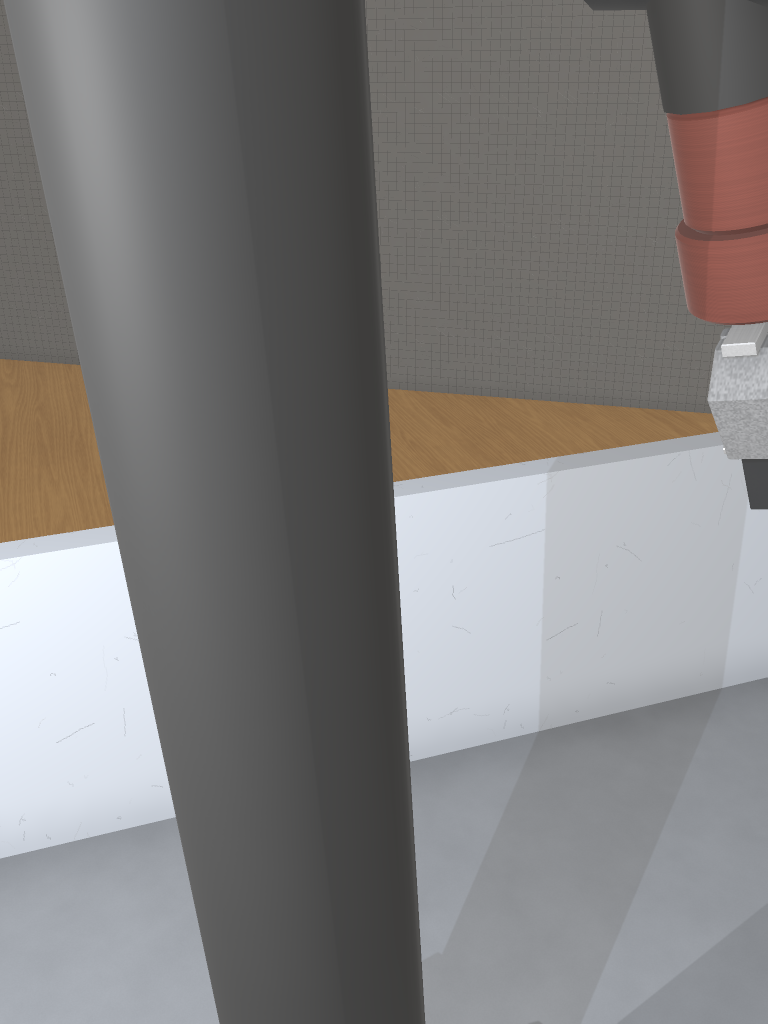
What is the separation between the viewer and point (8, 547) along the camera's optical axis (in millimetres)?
543

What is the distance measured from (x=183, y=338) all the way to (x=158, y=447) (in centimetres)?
2.2

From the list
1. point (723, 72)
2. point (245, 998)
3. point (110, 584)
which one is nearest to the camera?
point (245, 998)

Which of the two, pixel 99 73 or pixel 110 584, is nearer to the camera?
pixel 99 73

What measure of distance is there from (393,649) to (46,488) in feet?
9.043

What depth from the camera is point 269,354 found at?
17.2 cm

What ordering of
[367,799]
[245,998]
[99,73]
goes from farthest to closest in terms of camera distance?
[245,998] → [367,799] → [99,73]

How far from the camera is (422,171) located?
3165 mm

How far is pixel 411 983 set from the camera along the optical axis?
10.78 inches

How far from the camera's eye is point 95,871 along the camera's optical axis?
59.6cm

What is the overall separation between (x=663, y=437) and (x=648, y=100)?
0.962 m

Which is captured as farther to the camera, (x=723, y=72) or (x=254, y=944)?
(x=723, y=72)

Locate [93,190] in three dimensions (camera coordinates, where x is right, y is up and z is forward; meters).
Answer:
(-0.046, 0.050, 0.161)

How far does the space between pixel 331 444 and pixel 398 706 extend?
0.239 feet

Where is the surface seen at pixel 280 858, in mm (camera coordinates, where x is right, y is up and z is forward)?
(-23, -77, 227)

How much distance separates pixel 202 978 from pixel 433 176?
9.634ft

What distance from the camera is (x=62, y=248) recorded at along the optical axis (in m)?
0.174

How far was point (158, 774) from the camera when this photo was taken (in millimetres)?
618

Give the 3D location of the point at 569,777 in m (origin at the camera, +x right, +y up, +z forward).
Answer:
(0.120, -0.171, 0.662)

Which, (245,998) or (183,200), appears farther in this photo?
(245,998)

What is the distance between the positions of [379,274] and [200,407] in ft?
0.149

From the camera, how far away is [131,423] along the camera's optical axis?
0.181 m

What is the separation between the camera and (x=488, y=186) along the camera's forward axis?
3.131 metres
